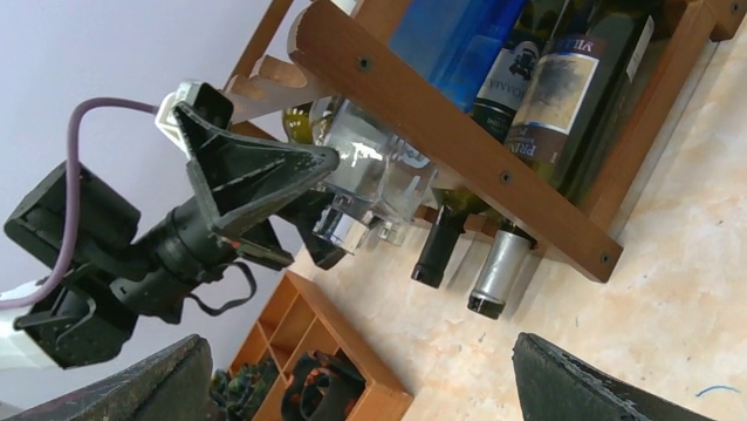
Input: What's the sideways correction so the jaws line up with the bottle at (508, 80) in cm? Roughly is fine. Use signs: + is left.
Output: -12
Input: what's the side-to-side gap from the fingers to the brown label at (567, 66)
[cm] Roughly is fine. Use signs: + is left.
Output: -15
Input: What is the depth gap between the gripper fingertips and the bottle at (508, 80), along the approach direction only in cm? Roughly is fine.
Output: 34
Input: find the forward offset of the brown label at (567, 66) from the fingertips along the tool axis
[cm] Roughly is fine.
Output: 28
